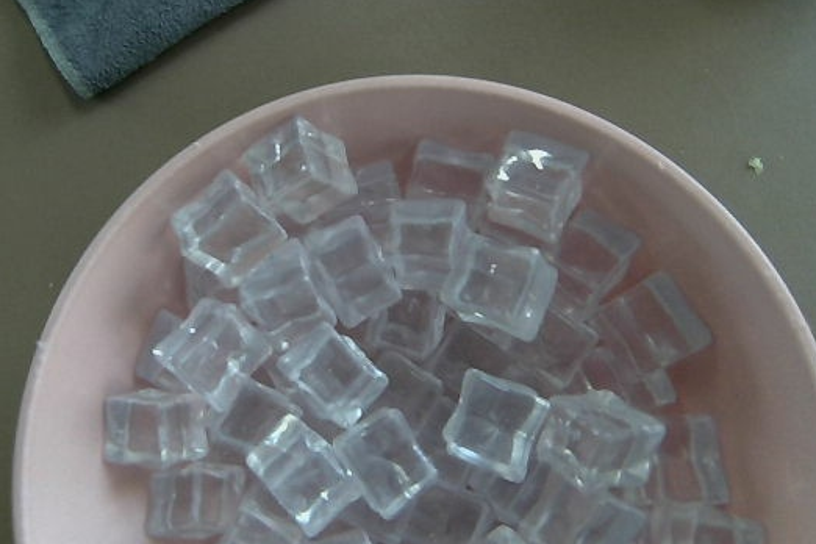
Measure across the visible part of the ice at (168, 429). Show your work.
True span ≈ 3.2 cm
Opposite edges: (107, 429), (205, 429)
Span in pixels = 205 − 107 = 98 px
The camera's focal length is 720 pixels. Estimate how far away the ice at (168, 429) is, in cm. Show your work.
Distance = focal length × true span ÷ span in pixels = 720 × 3.2 ÷ 98 = 23.5 cm
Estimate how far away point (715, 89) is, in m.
0.312
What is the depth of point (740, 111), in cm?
30.9
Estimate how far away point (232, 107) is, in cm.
32.5
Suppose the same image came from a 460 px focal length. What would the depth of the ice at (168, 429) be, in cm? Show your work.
Distance = focal length × true span ÷ span in pixels = 460 × 3.2 ÷ 98 = 15.0 cm
